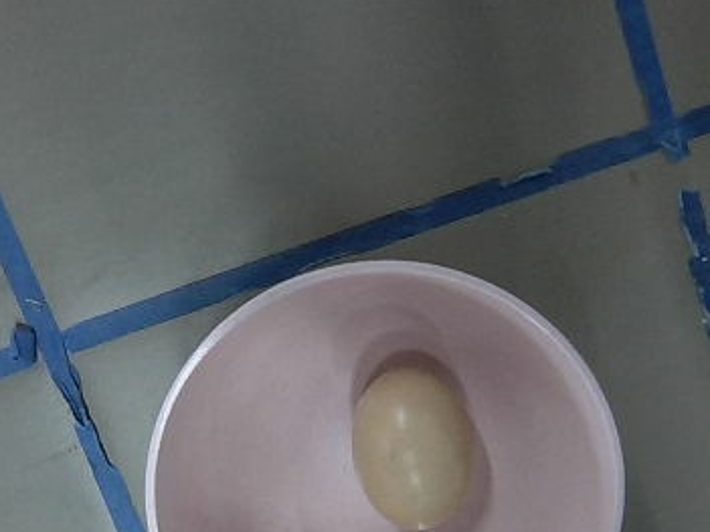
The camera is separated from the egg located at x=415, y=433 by 13 inches.
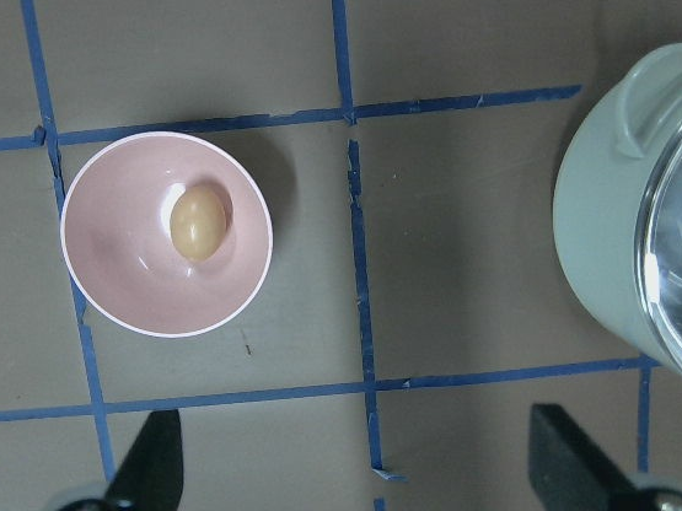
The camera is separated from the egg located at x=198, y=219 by 17 inches.
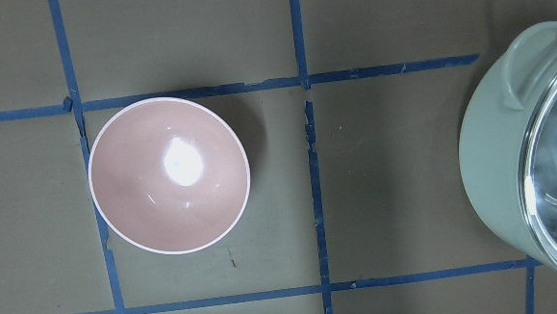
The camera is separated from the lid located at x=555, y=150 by 17 inches.
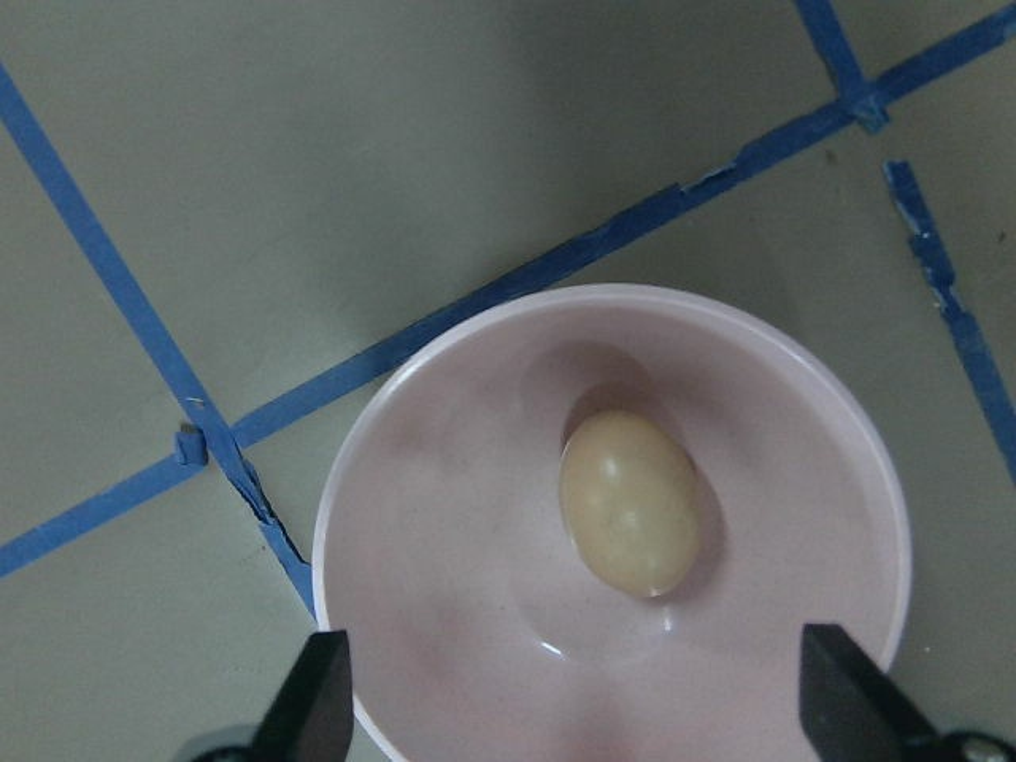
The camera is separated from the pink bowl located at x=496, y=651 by 9 inches.
